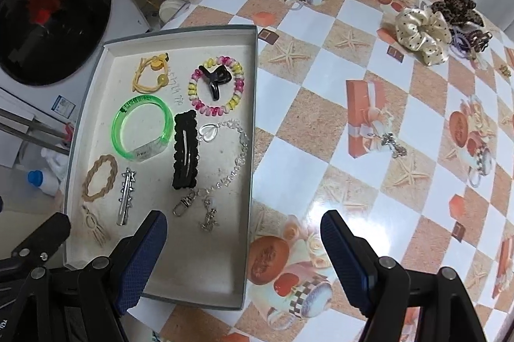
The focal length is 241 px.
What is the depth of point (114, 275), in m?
0.069
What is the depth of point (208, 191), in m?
0.237
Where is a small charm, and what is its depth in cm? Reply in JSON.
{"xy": [392, 143], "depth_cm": 23.3}
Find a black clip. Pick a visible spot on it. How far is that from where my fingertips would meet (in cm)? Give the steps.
Where the fingertips would meet: pixel (244, 217), depth ≈ 12.9 cm
Black clip: pixel (185, 155), depth ≈ 23.9 cm
Forward = object depth - fingertip depth = 23.9 - 12.9 = 11.0 cm
Right of the fingertips ≈ -6.0 cm
Down from the fingertips ≈ -3.3 cm
Straight-line distance = √(forward² + right² + down²) = √(11.0² + (-6.0)² + (-3.3)²) = 13.0 cm
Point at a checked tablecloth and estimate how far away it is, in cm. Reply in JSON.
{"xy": [327, 73], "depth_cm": 26.2}
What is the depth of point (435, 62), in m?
0.242
